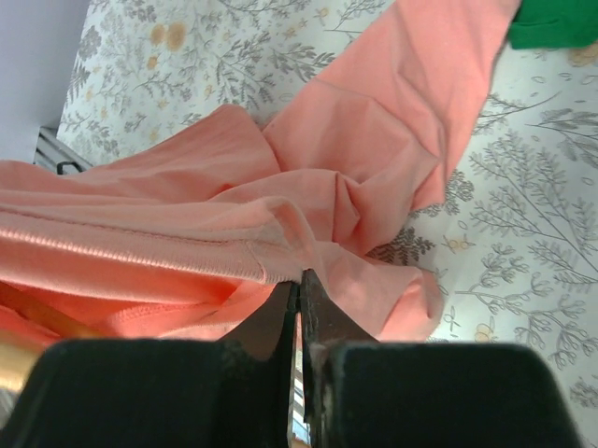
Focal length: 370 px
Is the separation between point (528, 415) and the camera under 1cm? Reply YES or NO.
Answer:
NO
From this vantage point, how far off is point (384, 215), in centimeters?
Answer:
30.0cm
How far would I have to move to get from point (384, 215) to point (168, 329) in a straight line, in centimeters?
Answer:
18.9cm
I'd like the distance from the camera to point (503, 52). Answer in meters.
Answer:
0.289m
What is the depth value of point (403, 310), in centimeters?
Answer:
29.2cm
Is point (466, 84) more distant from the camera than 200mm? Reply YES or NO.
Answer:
YES
